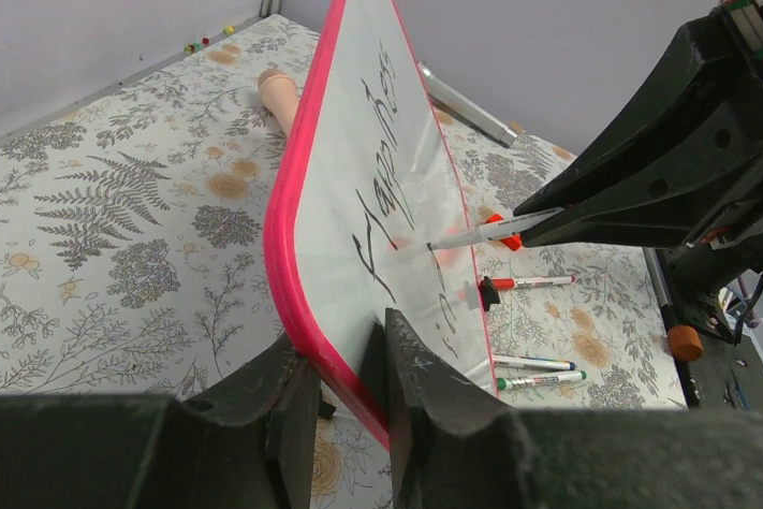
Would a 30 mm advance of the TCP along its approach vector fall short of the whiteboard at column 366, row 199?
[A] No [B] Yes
B
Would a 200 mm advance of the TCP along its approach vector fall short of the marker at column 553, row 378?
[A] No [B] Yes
A
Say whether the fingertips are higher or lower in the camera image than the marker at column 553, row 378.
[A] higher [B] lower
A
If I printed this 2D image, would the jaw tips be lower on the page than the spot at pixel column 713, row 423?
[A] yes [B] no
B
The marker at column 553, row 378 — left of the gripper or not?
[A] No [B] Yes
A
